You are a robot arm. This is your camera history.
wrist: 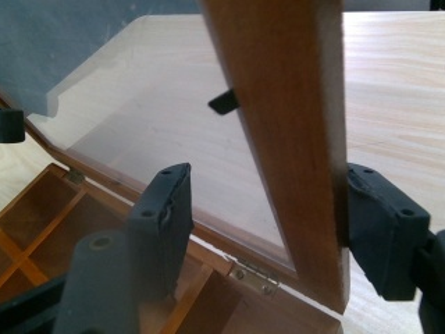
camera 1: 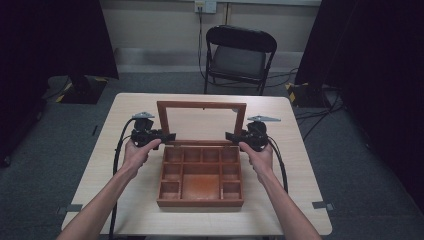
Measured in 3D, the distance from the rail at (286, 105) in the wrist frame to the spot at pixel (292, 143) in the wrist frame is 1 cm.
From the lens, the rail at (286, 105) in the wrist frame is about 5 cm away.
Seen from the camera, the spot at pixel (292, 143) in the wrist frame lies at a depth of 6 cm.
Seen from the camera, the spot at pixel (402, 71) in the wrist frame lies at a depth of 26 cm.
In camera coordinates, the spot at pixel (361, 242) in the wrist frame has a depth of 8 cm.
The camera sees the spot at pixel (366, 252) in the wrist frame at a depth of 8 cm.
